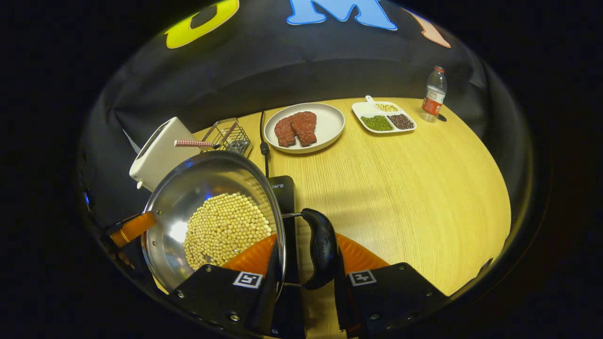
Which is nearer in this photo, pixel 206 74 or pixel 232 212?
pixel 232 212

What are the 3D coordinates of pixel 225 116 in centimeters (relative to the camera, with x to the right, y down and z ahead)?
(-27.8, -23.2, 45.7)

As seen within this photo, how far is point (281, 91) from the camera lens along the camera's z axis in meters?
0.400

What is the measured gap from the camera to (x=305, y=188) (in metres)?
0.269

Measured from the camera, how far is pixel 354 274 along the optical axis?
6.2cm

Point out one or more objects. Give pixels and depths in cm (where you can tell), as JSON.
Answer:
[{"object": "cable", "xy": [264, 144]}, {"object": "plastic bottle", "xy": [433, 94]}, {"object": "counter", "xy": [400, 188], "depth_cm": 22.4}]

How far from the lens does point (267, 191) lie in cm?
12.5

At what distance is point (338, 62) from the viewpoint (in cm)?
31.3

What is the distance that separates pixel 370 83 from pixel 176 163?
1.942ft

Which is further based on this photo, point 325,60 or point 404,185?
point 325,60

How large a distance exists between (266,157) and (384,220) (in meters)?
0.260

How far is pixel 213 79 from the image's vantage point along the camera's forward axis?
1.039ft

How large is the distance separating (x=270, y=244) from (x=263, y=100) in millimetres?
468

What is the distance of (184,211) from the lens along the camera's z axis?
0.183m

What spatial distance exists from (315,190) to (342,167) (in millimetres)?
73

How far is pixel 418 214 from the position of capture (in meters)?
0.187

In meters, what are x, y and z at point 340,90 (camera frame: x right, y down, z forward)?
(0.123, -0.301, 0.403)

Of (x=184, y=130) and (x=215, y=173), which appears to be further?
(x=184, y=130)
